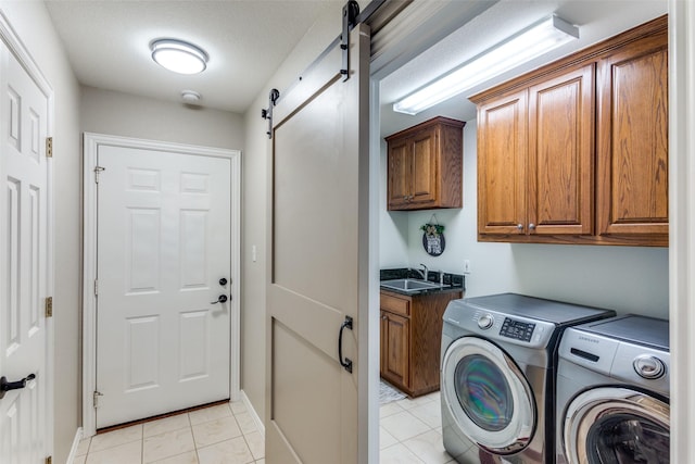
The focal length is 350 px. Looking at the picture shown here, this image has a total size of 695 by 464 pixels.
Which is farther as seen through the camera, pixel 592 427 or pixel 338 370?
pixel 592 427

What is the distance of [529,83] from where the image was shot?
84.3 inches

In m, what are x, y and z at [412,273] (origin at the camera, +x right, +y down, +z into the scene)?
(0.69, 0.44, 3.74)

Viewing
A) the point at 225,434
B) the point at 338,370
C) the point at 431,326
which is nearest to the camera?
the point at 338,370

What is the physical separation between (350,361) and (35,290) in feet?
4.28

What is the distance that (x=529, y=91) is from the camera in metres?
2.14

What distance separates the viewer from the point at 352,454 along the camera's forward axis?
1.13 m

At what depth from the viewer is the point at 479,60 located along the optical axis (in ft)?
6.09

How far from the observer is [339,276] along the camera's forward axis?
4.07 feet

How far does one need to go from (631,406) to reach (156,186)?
293 cm

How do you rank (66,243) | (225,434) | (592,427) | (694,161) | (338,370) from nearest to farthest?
(694,161) < (338,370) < (592,427) < (66,243) < (225,434)

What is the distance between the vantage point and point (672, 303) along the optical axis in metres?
0.52

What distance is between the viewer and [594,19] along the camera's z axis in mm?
1543

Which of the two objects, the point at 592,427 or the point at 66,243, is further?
the point at 66,243

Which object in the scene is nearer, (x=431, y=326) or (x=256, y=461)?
(x=256, y=461)

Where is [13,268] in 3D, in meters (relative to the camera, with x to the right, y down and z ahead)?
(-1.14, 0.13, 1.20)

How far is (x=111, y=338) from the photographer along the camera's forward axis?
2.43 m

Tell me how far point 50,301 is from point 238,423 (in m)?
1.49

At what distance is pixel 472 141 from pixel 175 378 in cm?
307

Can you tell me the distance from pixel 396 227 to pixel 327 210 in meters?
2.51

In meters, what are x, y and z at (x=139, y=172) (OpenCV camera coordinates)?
(-1.47, -0.42, 2.49)

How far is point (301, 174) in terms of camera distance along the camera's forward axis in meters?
1.55

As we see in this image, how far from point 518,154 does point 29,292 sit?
8.39ft
